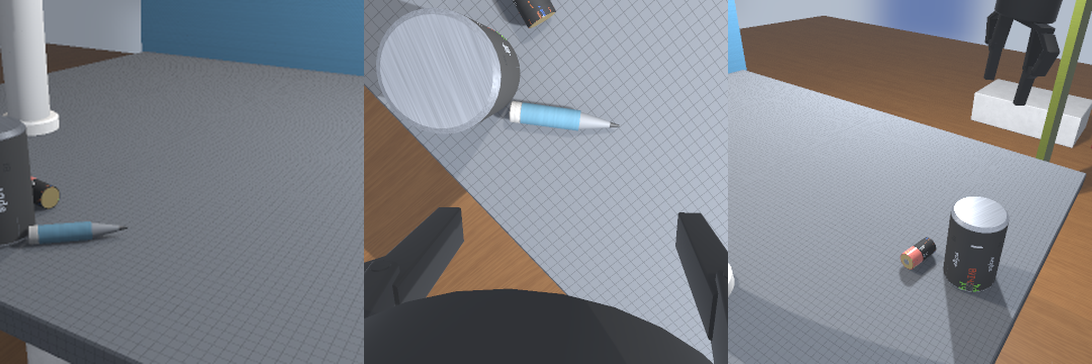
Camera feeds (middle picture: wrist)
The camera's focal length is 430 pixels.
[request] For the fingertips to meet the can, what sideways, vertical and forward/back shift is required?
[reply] Shift 8.2 centimetres left, 4.4 centimetres up and 12.5 centimetres forward.
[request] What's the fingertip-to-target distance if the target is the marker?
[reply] approx 22.0 centimetres
